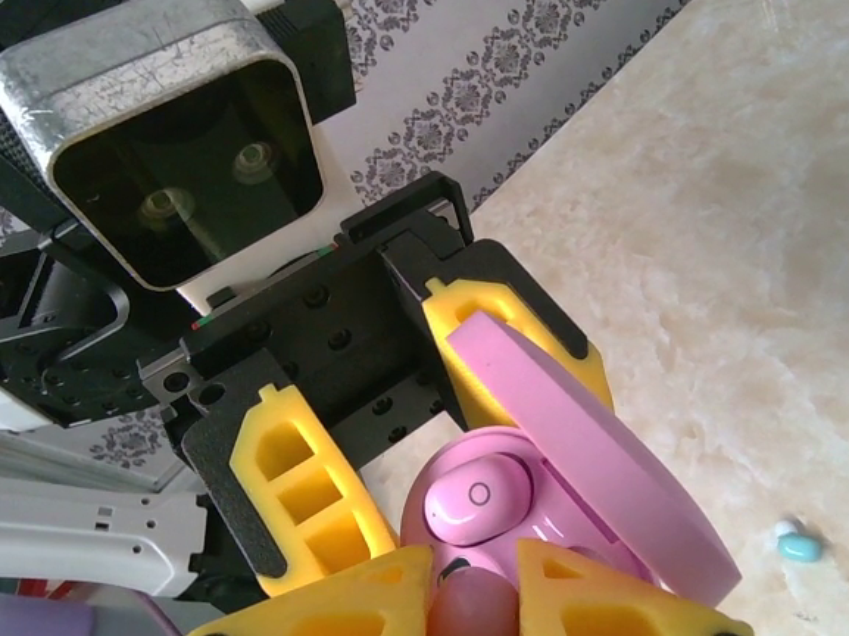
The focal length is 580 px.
(1) If I poke the pink lid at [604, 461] on its left side, will it slide toward the centre of the photo?
Solution: no
(2) Ignoring the half of the frame that the pink lid is missing from, which half remains to look at, right or left?
Solution: right
